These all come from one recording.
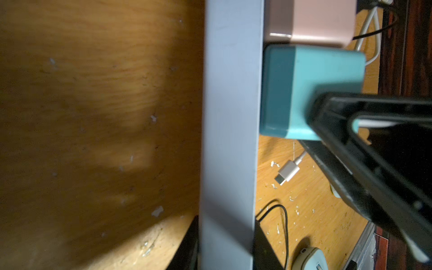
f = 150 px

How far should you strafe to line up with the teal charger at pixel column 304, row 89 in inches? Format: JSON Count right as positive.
{"right_in": 1.5}

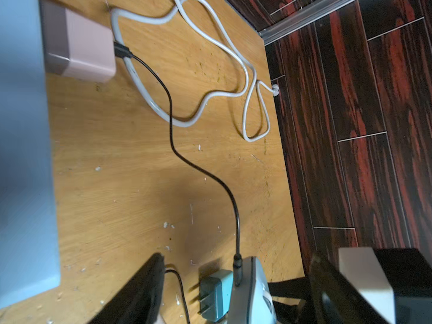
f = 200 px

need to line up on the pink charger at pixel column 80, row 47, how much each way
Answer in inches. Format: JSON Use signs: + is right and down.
{"right_in": -4.4, "down_in": -3.3}

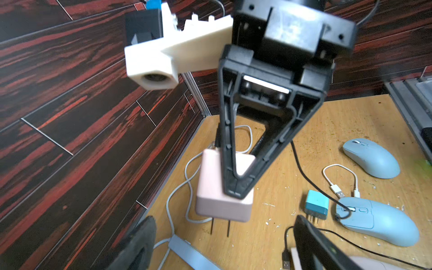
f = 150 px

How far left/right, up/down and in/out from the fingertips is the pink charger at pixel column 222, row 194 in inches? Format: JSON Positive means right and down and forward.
{"right_in": 0.0, "down_in": -0.4, "forward_in": 0.5}

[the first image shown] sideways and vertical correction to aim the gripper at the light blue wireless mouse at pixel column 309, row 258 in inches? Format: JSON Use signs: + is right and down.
{"right_in": 4.5, "down_in": 5.4}

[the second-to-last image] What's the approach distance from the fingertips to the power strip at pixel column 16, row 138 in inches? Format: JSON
{"value_in": 1.6}

